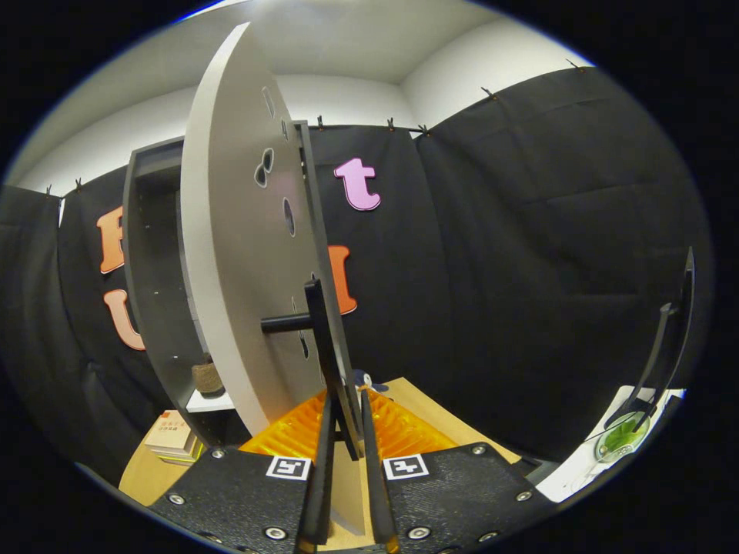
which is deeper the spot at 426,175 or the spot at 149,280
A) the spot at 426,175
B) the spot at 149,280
A) the spot at 426,175
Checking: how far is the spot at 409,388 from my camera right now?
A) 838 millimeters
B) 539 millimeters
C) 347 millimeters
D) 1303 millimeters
A) 838 millimeters
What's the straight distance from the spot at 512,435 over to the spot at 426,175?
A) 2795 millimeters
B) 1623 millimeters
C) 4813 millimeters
B) 1623 millimeters
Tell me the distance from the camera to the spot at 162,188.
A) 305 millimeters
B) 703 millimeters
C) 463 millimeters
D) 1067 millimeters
C) 463 millimeters
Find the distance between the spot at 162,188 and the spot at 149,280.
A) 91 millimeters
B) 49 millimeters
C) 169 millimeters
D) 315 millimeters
D) 315 millimeters
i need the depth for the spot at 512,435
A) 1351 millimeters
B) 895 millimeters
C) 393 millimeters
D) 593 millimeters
B) 895 millimeters
